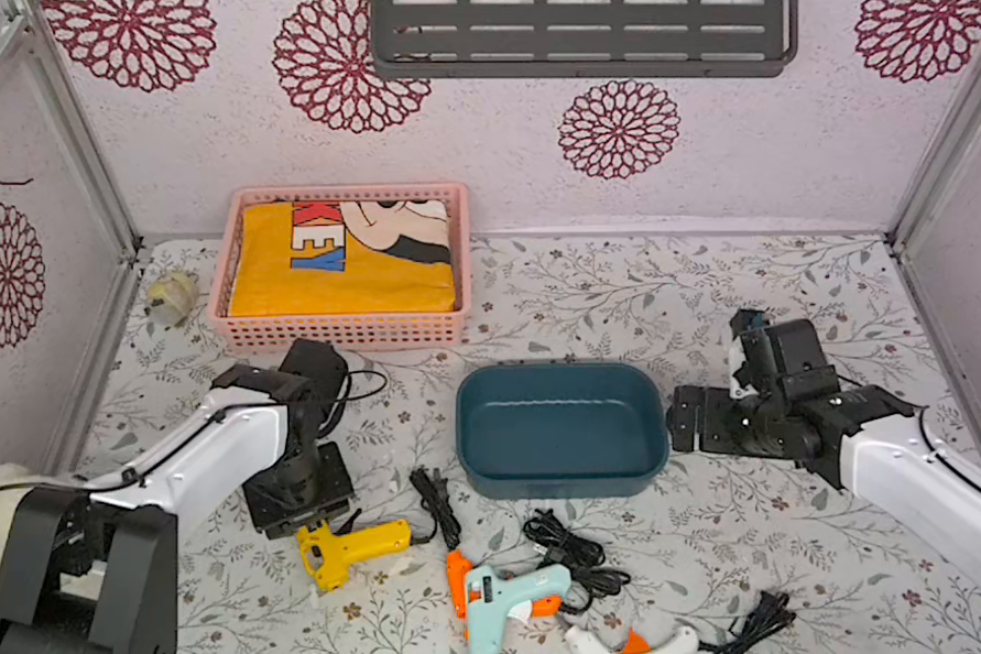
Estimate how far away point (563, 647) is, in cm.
85.4
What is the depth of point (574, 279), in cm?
119.5
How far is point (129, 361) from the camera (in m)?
1.100
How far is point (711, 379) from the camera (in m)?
1.082
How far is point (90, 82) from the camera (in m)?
1.075
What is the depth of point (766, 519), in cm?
95.4
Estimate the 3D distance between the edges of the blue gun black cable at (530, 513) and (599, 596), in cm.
11.6
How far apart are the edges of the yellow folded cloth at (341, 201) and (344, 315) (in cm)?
19.5
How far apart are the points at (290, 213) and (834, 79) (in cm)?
76.3
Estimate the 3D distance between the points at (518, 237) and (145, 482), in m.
0.817
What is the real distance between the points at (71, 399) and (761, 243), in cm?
101.9
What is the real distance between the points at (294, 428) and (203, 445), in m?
0.117
